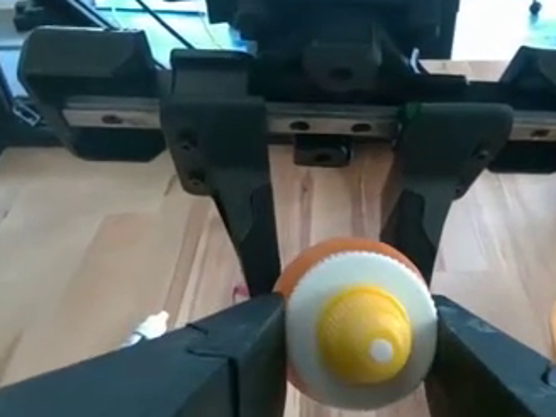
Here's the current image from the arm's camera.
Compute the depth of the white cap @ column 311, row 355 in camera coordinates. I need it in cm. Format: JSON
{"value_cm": 9.2}
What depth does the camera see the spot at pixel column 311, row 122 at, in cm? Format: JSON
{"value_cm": 17.6}
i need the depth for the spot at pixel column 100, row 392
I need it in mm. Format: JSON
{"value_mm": 53}
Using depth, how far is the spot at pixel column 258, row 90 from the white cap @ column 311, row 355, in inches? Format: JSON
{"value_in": 4.0}
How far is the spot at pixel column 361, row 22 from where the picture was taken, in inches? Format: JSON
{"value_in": 6.5}
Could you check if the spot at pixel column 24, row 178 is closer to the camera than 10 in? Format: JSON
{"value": false}
